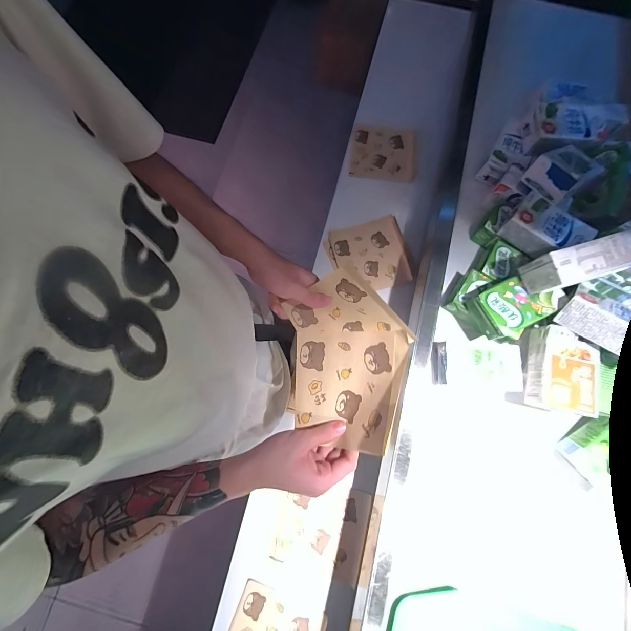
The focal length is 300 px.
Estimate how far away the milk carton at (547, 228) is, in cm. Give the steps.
Edge pixels: (523, 198), (591, 240)
Real span ≈ 11.9 cm
Apparent span = √((591 − 523)² + (240 − 198)²) = 80 px
Depth = focal length × real span / apparent span = 300 × 11.9 / 80 = 44.6 cm
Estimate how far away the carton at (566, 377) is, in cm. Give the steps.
Edge pixels: (559, 326), (559, 411)
Real span ≈ 11.3 cm
Apparent span = 411 − 326 = 85 px
Depth = focal length × real span / apparent span = 300 × 11.3 / 85 = 39.9 cm
